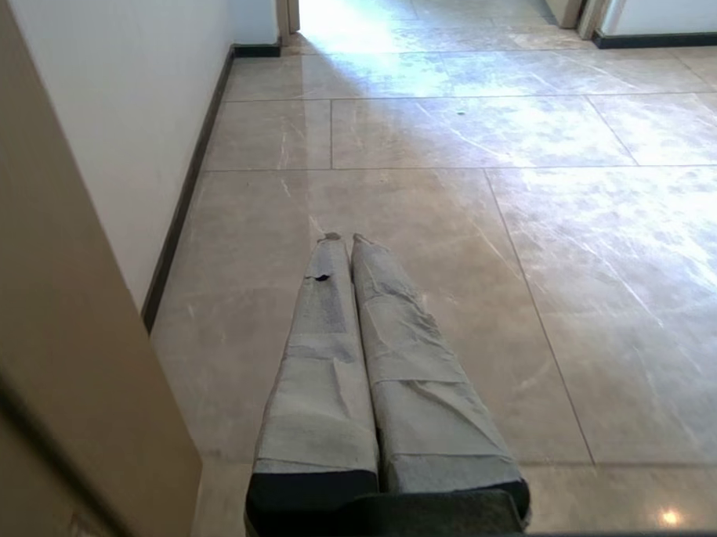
**Question:** Depth-wise, which is further back, the spot at (173, 250) or the spot at (14, 375)? Return JSON.
**Answer:** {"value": "spot at (173, 250)"}

**Question:** How far does the camera sit from the spot at (182, 149)? Use metres. Return JSON.
**Answer:** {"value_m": 1.2}

**Question:** Can you tell how far the spot at (573, 81) is from the camera? Use metres. Return JSON.
**Answer:** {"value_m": 1.8}

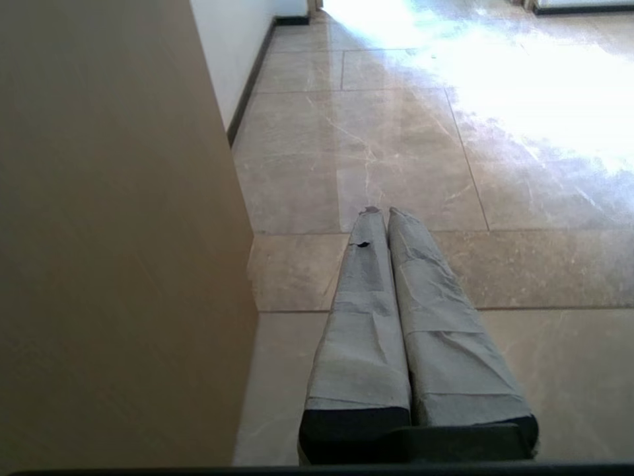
**Question:** Depth-wise, which is further back, the spot at (371, 96) or the spot at (564, 185)? Return JSON.
**Answer:** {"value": "spot at (371, 96)"}

**Question:** How far does the camera sit from the spot at (559, 191)? Use metres. Return JSON.
**Answer:** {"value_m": 1.2}

**Question:** Can you tell how far the spot at (161, 217) is from the camera? Use metres. Return JSON.
**Answer:** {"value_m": 0.5}

